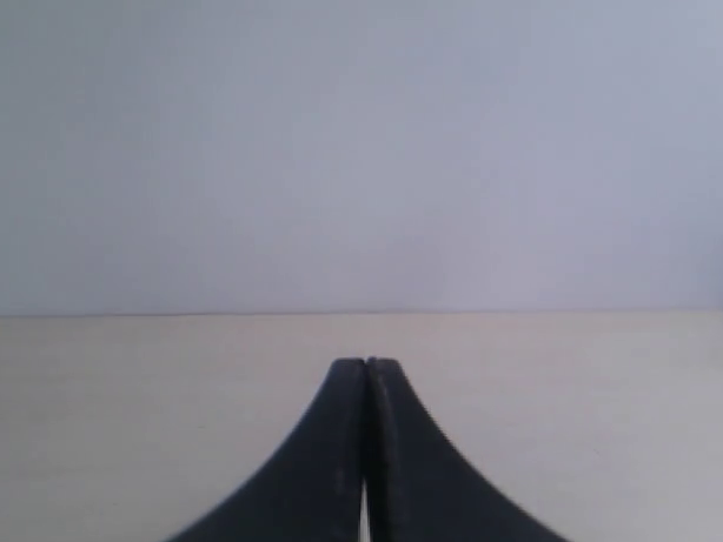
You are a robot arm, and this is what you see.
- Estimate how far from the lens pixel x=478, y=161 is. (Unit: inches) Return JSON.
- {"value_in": 25.7}
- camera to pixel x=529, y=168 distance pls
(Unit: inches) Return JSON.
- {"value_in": 26.5}
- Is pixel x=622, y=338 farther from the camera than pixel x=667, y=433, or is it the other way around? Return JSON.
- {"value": "pixel x=622, y=338"}
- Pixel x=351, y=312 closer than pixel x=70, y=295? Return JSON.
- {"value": false}
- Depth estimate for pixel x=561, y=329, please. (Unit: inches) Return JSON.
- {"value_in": 32.8}
